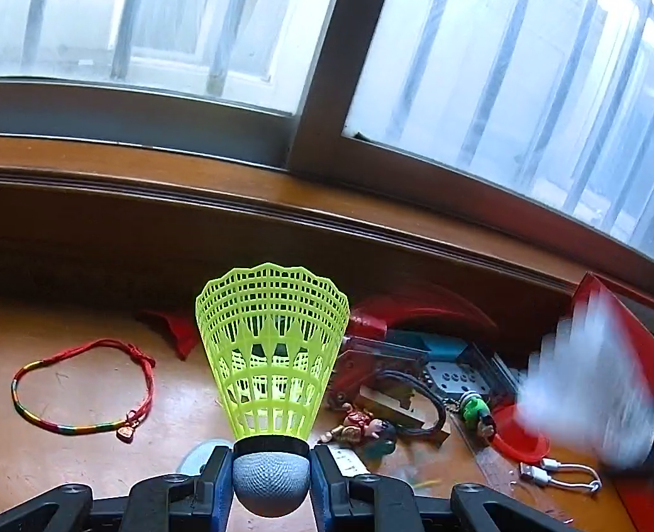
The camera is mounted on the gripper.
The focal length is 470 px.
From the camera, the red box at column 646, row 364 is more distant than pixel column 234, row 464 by 8.8 inches.
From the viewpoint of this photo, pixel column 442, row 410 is 13.2 inches away.
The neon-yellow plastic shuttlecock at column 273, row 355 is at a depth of 5.9 inches.
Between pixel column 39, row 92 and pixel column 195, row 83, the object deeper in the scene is pixel column 195, row 83.
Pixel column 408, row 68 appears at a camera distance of 22.3 inches.
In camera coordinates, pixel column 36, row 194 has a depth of 11.7 inches.
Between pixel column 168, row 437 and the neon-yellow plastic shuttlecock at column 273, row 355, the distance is 5.6 inches.
